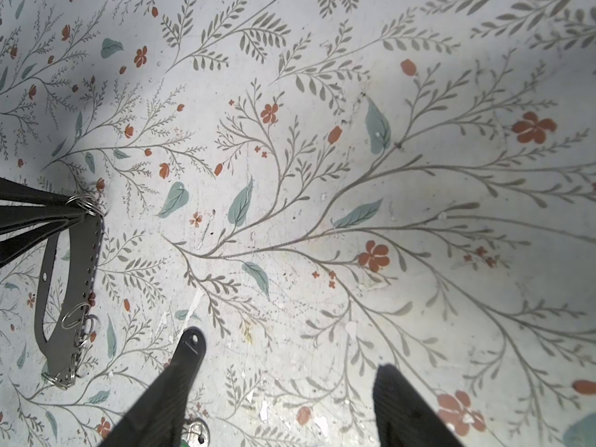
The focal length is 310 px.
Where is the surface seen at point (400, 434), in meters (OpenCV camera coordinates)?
(0.026, 0.050, 0.082)

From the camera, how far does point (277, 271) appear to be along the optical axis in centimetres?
19.1

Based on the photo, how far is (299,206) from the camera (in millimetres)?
186

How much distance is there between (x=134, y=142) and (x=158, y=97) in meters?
0.041

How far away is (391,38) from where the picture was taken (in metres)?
0.169

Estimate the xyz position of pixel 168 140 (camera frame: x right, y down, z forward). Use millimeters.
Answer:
(-102, -61, 232)

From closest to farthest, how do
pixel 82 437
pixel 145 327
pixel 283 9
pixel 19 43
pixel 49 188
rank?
1. pixel 283 9
2. pixel 145 327
3. pixel 82 437
4. pixel 49 188
5. pixel 19 43

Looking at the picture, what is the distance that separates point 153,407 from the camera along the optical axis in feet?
0.239

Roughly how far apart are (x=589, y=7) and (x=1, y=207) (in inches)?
13.91

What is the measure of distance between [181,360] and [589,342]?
21.9 centimetres

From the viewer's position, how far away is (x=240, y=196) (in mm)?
204

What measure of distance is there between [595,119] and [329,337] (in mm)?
154

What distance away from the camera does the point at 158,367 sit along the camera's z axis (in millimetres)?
225

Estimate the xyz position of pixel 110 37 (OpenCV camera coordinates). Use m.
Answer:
(-0.174, -0.161, 0.266)

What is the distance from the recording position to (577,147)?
0.449 ft

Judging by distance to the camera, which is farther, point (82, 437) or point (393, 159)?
point (82, 437)

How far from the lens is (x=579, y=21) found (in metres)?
0.138

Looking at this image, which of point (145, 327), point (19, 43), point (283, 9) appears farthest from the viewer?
point (19, 43)

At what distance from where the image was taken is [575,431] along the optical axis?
0.136 metres

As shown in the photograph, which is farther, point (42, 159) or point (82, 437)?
point (42, 159)

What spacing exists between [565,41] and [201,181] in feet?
0.687

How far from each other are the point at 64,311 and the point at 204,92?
0.737ft

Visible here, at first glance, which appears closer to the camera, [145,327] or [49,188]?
[145,327]
